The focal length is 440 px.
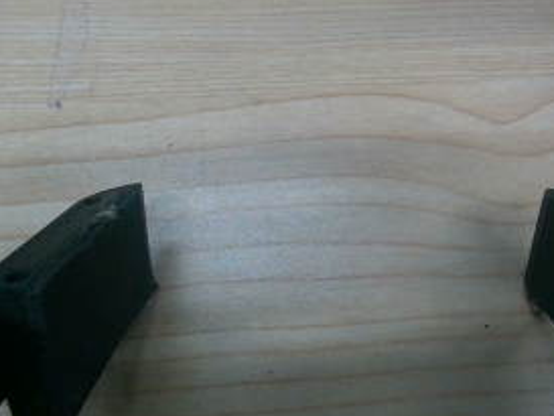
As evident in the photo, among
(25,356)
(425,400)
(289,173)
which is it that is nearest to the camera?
(25,356)

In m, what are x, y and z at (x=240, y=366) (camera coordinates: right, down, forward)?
(-0.008, 0.034, 0.096)

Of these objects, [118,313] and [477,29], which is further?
[477,29]

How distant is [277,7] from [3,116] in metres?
0.09

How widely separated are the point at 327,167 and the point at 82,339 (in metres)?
0.07

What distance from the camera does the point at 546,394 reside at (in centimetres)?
8.9

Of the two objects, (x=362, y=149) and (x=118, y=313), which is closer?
(x=118, y=313)

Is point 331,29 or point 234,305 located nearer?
point 234,305

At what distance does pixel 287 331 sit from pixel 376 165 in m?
0.05

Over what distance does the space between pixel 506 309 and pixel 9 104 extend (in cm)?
14.2

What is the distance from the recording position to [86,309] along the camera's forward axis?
0.231 feet

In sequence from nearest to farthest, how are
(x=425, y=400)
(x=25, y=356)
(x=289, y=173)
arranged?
(x=25, y=356), (x=425, y=400), (x=289, y=173)

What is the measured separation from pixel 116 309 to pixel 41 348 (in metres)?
0.02

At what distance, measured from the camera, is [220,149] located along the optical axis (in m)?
0.12

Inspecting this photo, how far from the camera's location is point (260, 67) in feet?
0.42

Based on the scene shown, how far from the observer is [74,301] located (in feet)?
0.22

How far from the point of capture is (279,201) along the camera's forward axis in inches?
4.37

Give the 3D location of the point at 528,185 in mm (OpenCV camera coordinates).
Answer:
(64, -6, 109)

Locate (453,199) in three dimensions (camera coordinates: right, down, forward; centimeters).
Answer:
(4.4, -0.2, 10.8)

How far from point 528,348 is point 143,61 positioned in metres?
0.13

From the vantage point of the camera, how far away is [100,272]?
0.07m

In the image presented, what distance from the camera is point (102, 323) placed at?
7.5 centimetres

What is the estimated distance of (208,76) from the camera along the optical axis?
0.13m
